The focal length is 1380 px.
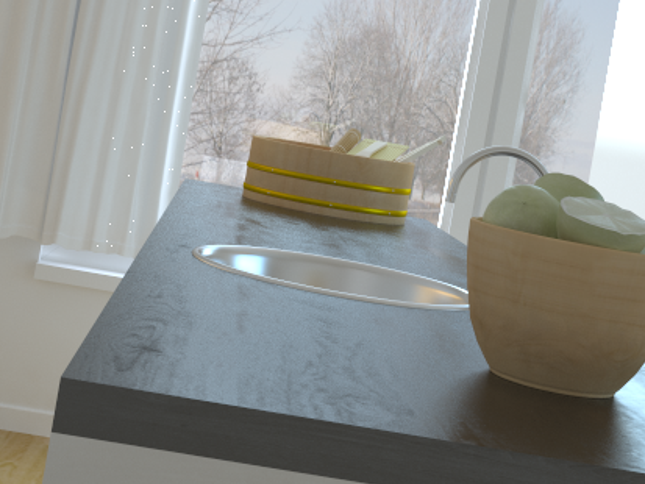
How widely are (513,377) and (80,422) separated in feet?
1.53

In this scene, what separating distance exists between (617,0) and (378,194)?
1.87 meters

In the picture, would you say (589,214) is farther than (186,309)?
No

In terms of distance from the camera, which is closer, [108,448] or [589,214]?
[108,448]

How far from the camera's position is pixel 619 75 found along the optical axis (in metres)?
4.54

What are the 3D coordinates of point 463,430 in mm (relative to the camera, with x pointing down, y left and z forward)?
(140, -105, 1061)

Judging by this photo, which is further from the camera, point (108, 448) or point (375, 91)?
point (375, 91)

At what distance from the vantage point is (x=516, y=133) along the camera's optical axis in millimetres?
4528

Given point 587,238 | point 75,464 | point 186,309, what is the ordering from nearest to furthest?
point 75,464
point 587,238
point 186,309

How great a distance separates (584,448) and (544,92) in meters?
3.56

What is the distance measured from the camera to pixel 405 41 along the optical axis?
4.49 meters

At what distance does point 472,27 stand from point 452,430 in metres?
3.57

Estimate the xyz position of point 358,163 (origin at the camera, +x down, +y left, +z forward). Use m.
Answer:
(-0.17, -0.08, 2.97)

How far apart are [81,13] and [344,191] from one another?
1.60 metres

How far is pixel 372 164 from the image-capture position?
298 centimetres

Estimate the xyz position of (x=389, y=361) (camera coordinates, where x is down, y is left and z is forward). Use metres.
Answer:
(0.11, -0.06, 1.30)

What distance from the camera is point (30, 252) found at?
173 inches

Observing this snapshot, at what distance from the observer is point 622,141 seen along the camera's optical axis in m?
4.57

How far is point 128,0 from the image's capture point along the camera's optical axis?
4.25 meters

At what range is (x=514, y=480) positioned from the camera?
1021mm

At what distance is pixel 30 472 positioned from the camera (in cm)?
405

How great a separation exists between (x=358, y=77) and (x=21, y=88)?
3.55 feet

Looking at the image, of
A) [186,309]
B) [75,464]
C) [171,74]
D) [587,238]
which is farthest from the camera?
[171,74]
